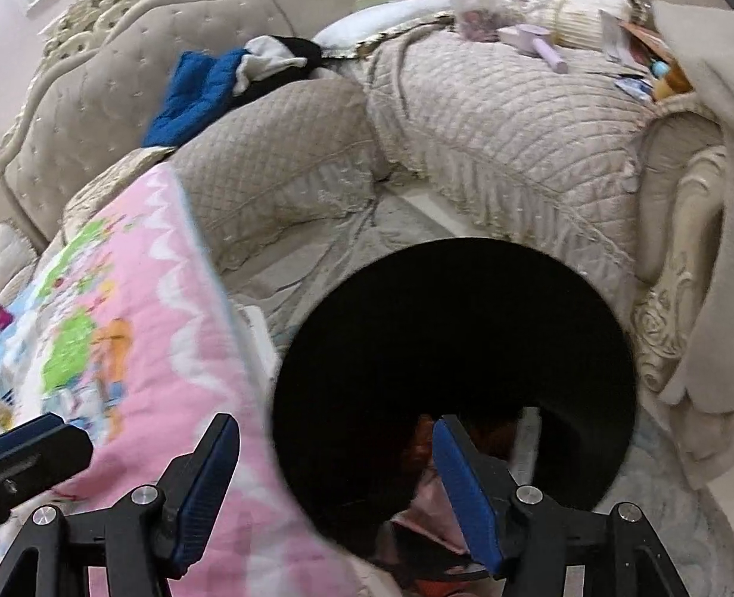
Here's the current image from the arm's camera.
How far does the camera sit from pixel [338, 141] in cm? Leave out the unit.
103.8
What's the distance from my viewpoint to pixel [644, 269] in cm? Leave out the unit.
46.0
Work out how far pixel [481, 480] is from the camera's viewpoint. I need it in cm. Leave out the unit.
8.0
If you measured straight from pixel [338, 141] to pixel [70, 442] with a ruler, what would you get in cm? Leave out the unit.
108.0
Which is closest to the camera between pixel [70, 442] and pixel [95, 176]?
pixel [70, 442]
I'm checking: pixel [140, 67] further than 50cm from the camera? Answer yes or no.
Yes
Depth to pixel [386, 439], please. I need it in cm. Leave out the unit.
30.5
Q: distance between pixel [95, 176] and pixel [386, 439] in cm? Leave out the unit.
163.2
